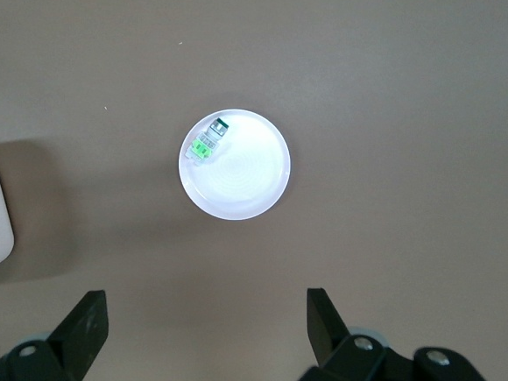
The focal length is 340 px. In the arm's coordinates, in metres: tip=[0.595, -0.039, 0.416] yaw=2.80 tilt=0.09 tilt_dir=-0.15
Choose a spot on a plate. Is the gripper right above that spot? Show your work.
Plate: at (242, 179)
Going straight down, the gripper lands at: (242, 174)
Offset right in the image: about 0.000 m
Offset up in the image: about -0.009 m
Image right, in the arm's axes = (cos(yaw), sin(yaw)) = (cos(2.80), sin(2.80)) = (-0.942, 0.335)
Image up, in the arm's axes = (-sin(yaw), cos(yaw)) = (-0.335, -0.942)
Move = offset right * image right + offset up * image up = 0.000 * (-0.942, 0.335) + (-0.009) * (-0.335, -0.942) = (0.003, 0.008) m
Target = tip + move = (0.595, -0.039) + (0.003, 0.008) = (0.598, -0.031) m
Distance to move = sqrt(0.003^2 + 0.008^2) = 0.009 m
Lined up (within 0.02 m)? 0.009 < 0.02, so yes
